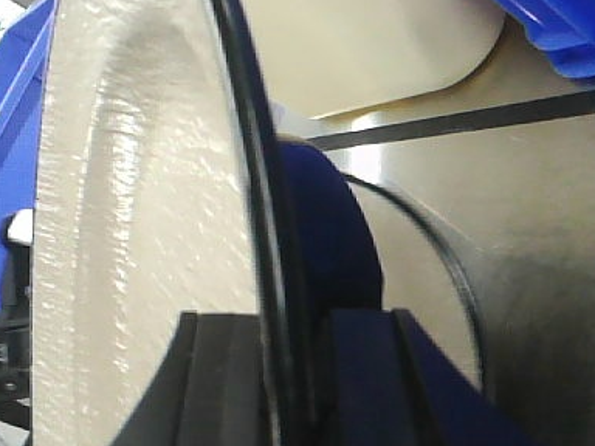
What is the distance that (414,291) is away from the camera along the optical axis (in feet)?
1.456

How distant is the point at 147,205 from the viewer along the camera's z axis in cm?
22.3

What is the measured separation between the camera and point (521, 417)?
37.1 centimetres

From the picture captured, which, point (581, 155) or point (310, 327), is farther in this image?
point (581, 155)

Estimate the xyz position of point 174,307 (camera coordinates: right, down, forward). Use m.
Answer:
(-0.033, 0.022, 0.205)

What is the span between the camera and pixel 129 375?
9.00 inches

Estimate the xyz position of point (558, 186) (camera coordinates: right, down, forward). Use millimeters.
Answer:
(140, -20, 414)

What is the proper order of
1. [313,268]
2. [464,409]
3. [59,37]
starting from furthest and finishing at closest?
[59,37] → [313,268] → [464,409]

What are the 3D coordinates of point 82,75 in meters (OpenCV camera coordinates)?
(-0.065, -0.045, 0.231)

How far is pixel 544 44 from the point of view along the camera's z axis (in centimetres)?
41.4

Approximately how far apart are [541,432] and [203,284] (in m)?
0.230

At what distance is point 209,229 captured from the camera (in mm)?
188

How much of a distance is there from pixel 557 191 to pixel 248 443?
1.184ft

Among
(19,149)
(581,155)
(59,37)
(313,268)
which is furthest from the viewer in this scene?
(19,149)

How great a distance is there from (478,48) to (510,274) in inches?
6.57

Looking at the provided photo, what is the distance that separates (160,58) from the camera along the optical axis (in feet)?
0.659

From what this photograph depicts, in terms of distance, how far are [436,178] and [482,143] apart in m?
0.038

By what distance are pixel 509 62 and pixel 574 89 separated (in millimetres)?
63

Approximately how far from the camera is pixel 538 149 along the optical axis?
0.438 metres

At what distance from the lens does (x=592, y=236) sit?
1.258 ft

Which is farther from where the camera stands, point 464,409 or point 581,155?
point 581,155

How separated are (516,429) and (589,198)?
0.337 metres
